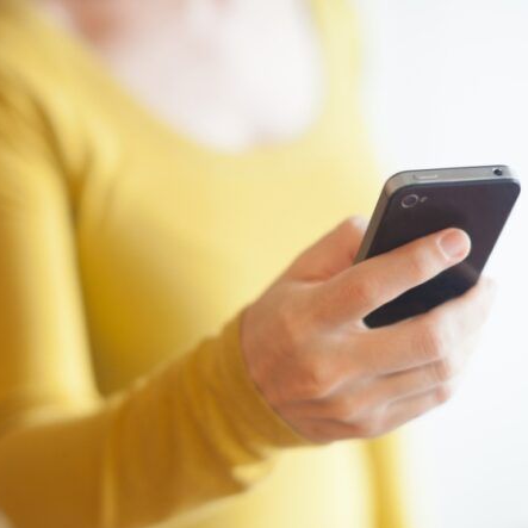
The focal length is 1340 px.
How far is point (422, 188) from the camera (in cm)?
56.8
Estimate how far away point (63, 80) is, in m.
0.763
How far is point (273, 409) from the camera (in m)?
0.629
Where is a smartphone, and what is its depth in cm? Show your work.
Pixel: (438, 213)
Edge pixels: (364, 321), (492, 166)
Span in pixels = √((492 - 364)² + (321 - 166)²) = 201 px
Actual span ≈ 8.8 cm
Depth = focal length · actual span / span in pixels = 1340 · 8.8 / 201 = 58.7 cm
